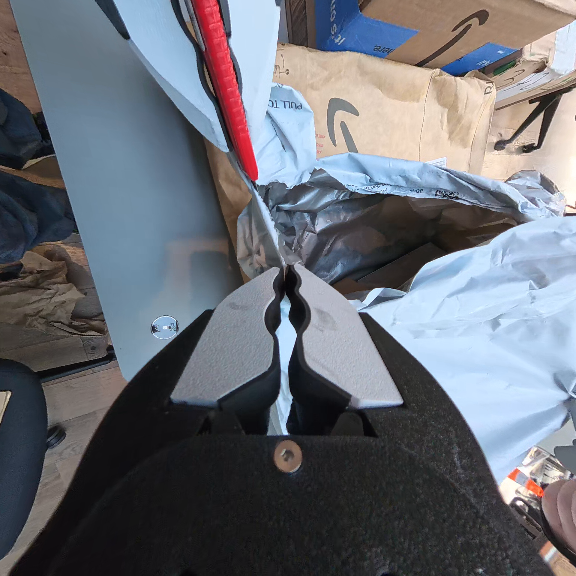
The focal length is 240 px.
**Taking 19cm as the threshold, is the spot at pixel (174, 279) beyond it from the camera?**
yes

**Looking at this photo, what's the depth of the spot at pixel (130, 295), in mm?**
309mm

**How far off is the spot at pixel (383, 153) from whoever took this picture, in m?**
0.35m

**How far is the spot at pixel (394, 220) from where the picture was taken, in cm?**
37cm

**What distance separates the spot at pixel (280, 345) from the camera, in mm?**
160mm

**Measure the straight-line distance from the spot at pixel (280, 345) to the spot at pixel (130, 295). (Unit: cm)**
25cm

